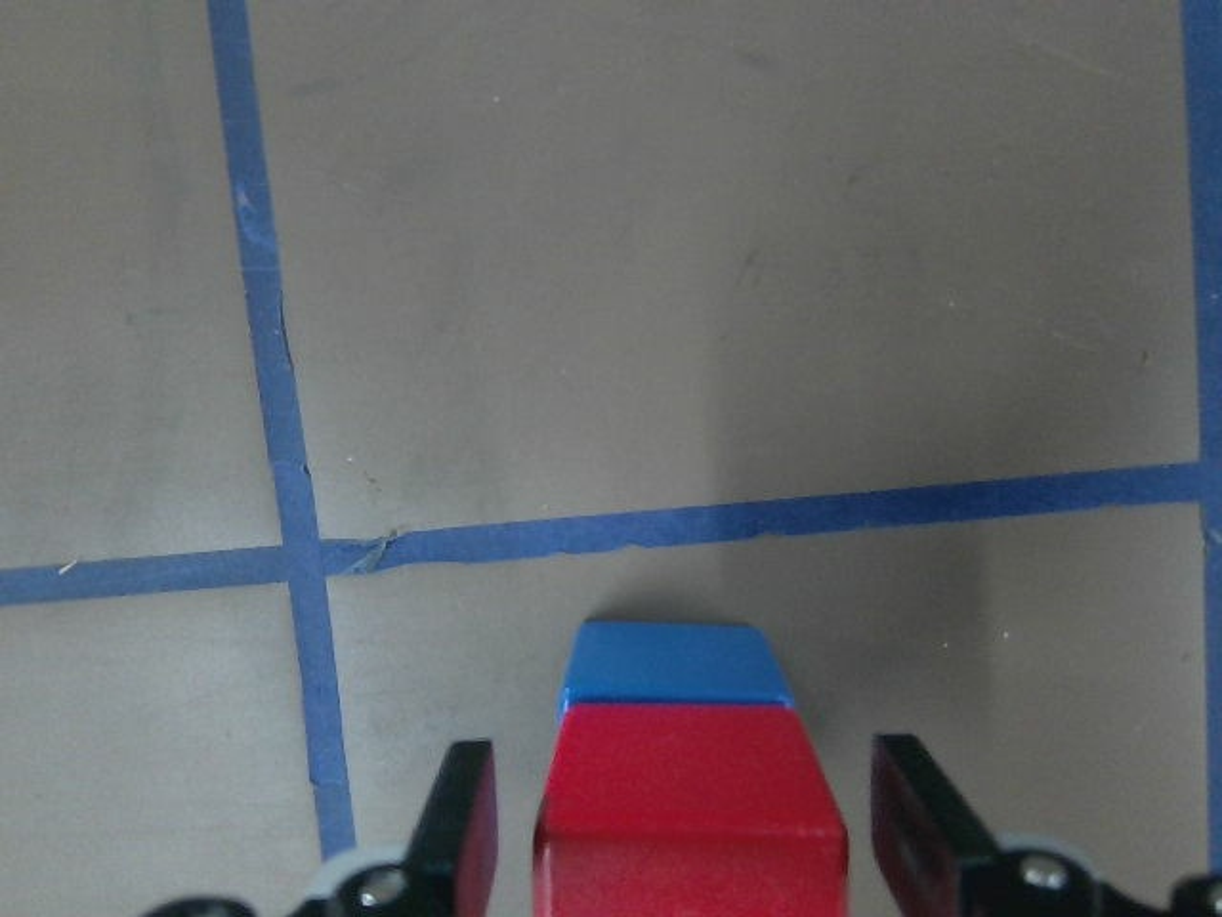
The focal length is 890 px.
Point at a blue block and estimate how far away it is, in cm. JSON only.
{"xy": [625, 660], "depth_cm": 20.4}
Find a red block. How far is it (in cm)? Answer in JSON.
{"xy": [684, 810], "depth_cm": 14.2}
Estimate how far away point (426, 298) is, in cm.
22.7
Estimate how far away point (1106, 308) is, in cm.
22.1
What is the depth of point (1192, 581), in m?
0.227
